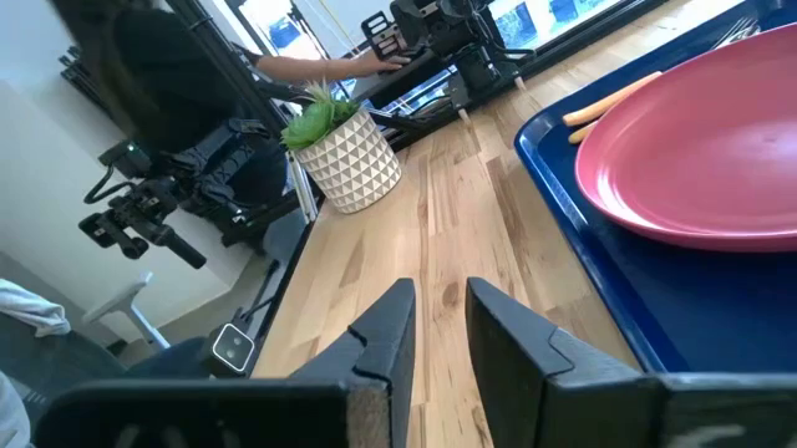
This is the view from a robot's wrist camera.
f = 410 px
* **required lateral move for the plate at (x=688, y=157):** right
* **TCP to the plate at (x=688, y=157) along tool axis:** 22.9 centimeters
